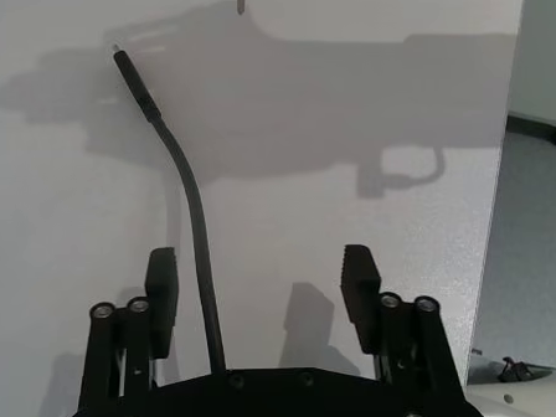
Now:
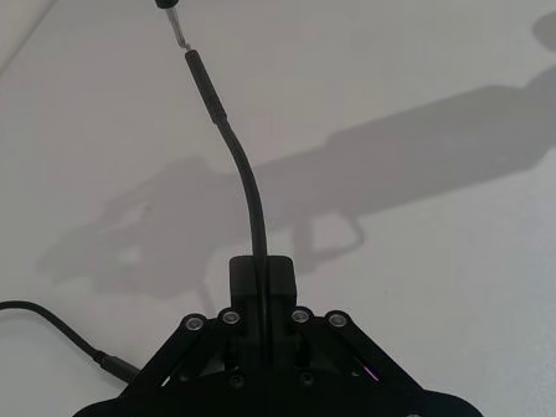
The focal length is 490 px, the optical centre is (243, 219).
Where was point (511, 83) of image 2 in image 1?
[460, 38]
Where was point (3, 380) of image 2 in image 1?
out of view
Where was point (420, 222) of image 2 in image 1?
[340, 184]
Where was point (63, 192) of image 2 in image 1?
out of view
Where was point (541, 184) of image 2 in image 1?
[473, 165]
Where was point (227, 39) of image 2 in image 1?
out of view
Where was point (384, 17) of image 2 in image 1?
out of view
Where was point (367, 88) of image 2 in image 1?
out of view
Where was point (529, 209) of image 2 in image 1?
[457, 191]
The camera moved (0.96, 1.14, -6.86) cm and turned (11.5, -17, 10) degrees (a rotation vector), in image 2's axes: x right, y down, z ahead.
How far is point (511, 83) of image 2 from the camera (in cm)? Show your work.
Same point in image 1: (460, 38)
Lens distortion: small
Corrected for the turn = (460, 38) rotated by (-11.5, 17, -10) degrees = (609, 69)
Disparity in x = 609 - 511 = 98 px
Pixels from centre = 609 - 243 = 366 px
Depth = (focal length · move right - pixels from centre · move ahead) / disparity = (490 · 0.96 - 366 · (-6.86)) / 98 = (470.4 - (-2510.76)) / 98 = 2981.16 / 98 = 30.4 cm
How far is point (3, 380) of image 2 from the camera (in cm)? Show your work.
Same point in image 1: out of view, so can't triangulate
Depth by eye ≈ 27.5 cm
